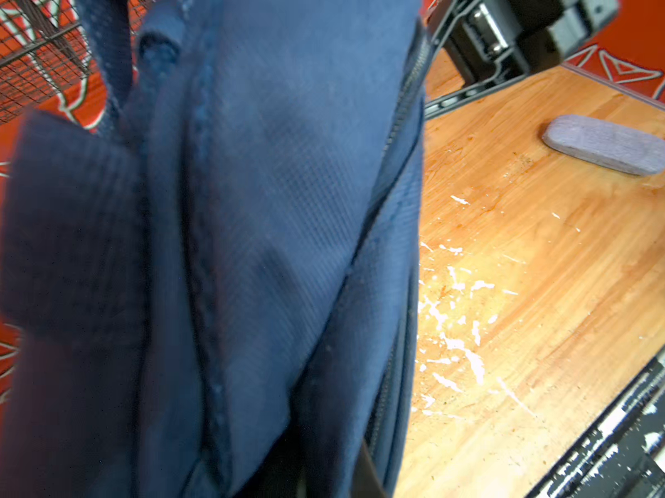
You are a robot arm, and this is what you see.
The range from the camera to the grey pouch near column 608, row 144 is forty-six centimetres.
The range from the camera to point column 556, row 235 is forty-five centimetres.
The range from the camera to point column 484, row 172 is fifty-one centimetres.
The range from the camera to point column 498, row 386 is thirty-seven centimetres.
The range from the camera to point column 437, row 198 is fifty centimetres.
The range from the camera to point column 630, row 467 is thirty-three centimetres.
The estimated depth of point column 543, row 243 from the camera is forty-four centimetres.
